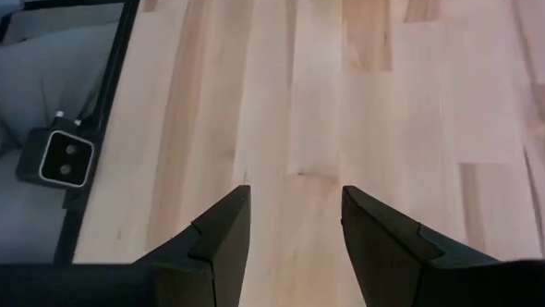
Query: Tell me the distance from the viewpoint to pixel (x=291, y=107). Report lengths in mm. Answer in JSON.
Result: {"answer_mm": 265}
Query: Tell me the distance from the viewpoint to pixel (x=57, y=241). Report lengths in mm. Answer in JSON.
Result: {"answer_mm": 278}
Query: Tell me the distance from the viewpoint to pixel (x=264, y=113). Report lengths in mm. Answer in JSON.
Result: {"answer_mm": 269}
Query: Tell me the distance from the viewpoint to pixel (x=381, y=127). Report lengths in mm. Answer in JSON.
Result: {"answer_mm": 243}
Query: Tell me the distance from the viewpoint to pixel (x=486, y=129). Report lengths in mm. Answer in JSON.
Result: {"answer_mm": 224}
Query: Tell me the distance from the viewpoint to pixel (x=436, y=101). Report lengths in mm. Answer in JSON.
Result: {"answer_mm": 239}
